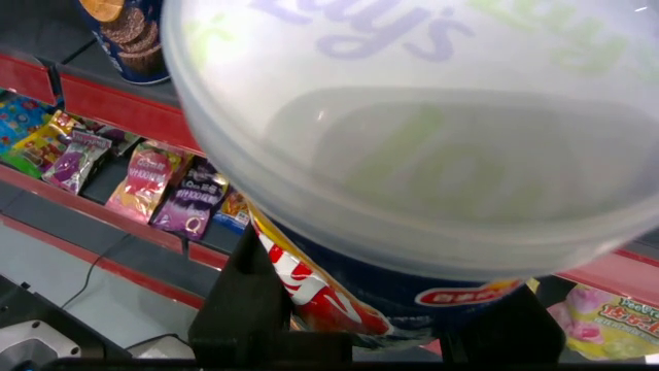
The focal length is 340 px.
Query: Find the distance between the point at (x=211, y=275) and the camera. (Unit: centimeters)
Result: roughly 103.3 cm
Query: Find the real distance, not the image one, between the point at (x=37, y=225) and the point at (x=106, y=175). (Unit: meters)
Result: roughly 0.573 m
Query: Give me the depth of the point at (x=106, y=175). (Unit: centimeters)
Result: roughly 76.1 cm
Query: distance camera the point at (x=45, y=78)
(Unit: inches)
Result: roughly 13.4 in
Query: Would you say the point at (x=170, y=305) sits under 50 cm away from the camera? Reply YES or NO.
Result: NO
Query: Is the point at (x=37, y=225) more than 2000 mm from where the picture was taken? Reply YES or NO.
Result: NO
